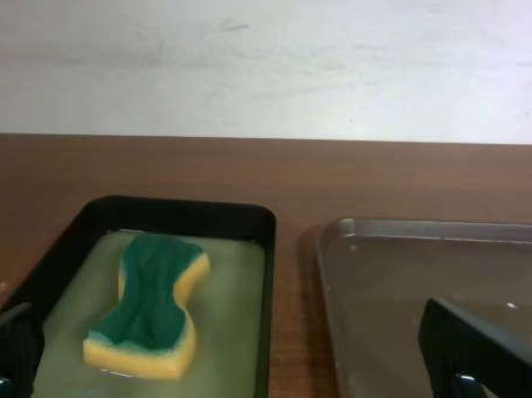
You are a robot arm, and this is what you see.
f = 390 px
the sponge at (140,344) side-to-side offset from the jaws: 6.2 cm left
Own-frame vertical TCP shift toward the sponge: down
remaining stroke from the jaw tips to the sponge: 11.0 cm
